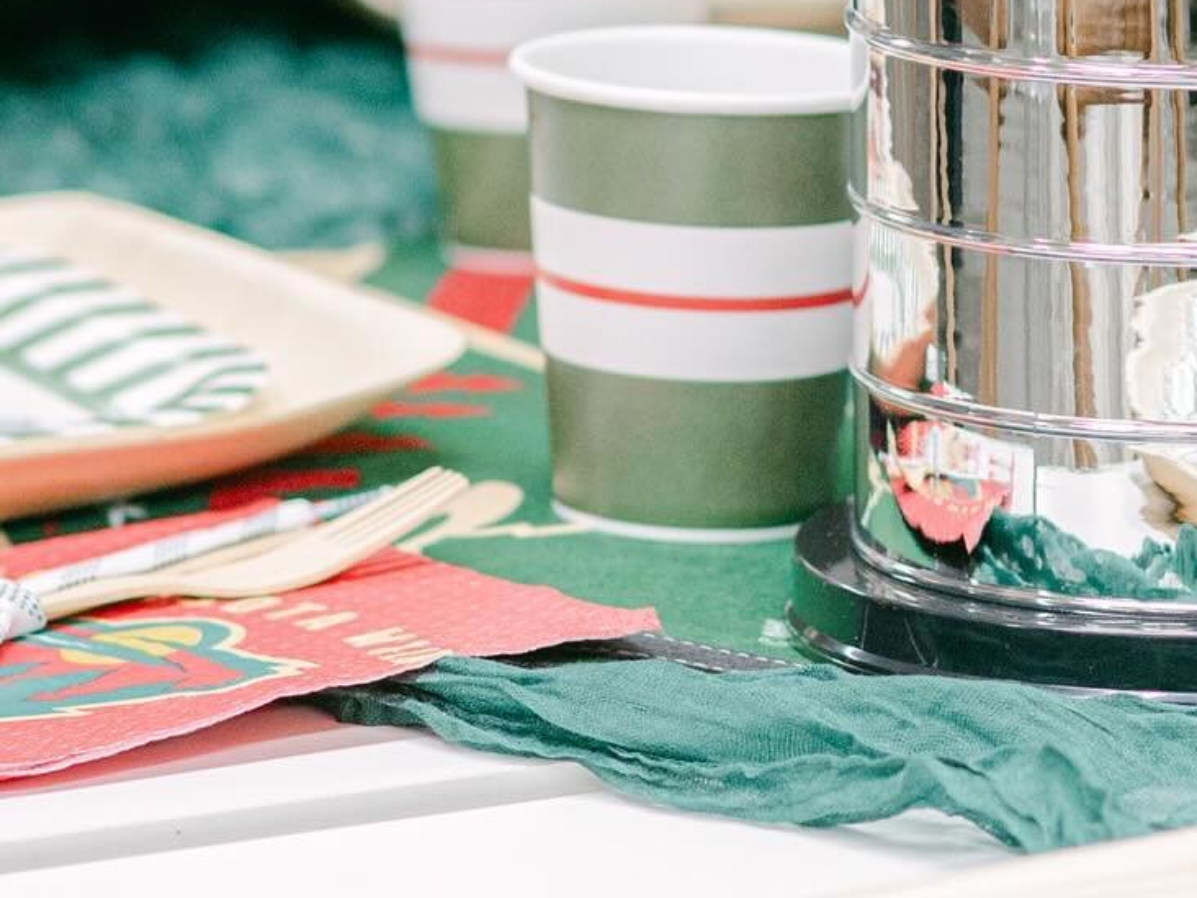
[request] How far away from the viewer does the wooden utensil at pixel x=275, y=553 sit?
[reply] 53.6 inches.
